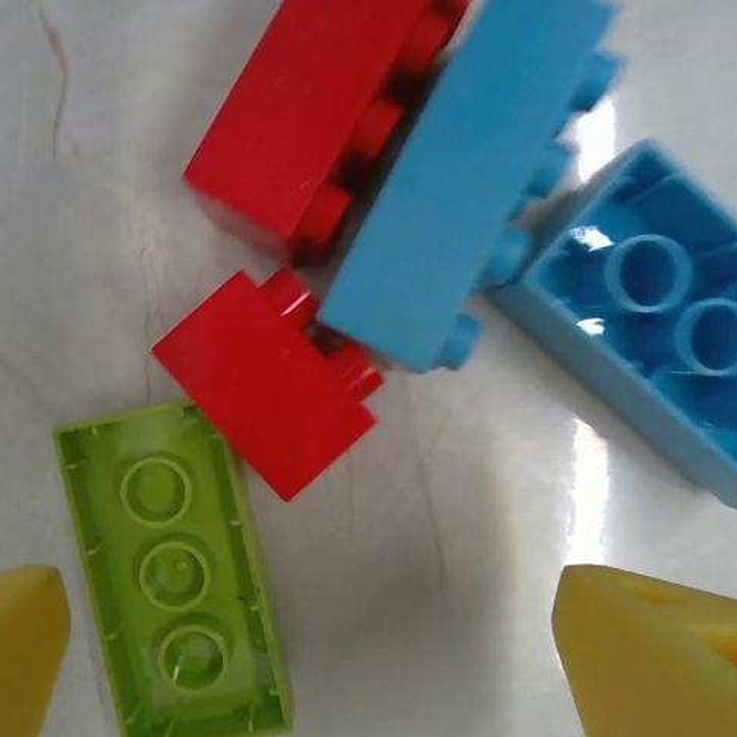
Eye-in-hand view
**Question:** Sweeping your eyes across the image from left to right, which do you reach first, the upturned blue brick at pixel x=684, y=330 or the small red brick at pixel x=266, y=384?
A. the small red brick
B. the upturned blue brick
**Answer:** A. the small red brick

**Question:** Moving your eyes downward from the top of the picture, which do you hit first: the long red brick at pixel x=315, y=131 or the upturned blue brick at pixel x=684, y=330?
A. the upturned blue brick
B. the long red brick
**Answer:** B. the long red brick

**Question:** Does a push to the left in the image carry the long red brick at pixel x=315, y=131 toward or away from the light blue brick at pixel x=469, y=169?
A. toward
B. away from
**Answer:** B. away from

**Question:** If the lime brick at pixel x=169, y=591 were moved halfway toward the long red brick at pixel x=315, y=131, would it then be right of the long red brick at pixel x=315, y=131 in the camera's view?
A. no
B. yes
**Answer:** A. no

